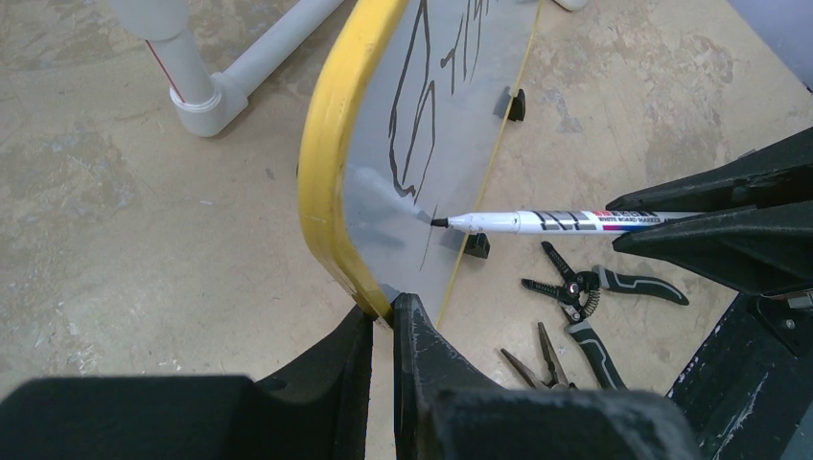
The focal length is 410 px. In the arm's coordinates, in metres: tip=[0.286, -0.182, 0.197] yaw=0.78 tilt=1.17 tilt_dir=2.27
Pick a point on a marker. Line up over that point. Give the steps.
Marker: at (521, 222)
Going straight down, the gripper lands at: (352, 338)
Error right in the image ≈ 0.051 m
Error up in the image ≈ 0.033 m
Image right, in the arm's axes = (cos(yaw), sin(yaw)) = (cos(0.78), sin(0.78)) = (0.711, 0.703)
Image up, in the arm's axes = (-sin(yaw), cos(yaw)) = (-0.703, 0.711)
Move = error right * image right + error up * image up = 0.051 * (0.711, 0.703) + 0.033 * (-0.703, 0.711) = (0.013, 0.059) m
New position = tip + move = (0.286, -0.182) + (0.013, 0.059) = (0.299, -0.123) m
Length of the move = sqrt(0.013^2 + 0.059^2) = 0.060 m
Lined up to begin with (within 0.02 m)? 0.060 >= 0.02, so no
